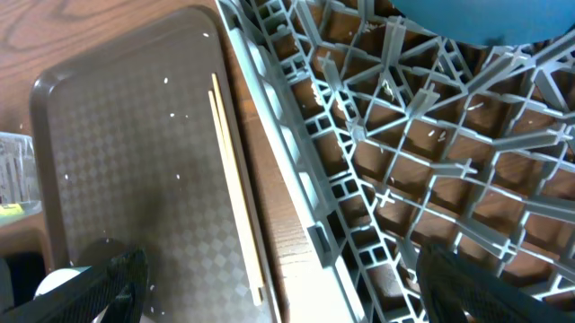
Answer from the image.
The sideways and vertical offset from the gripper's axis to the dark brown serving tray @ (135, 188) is 19 cm left and 11 cm down.
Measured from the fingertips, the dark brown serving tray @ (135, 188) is 32 cm away.
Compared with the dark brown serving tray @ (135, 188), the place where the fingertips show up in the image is lower.
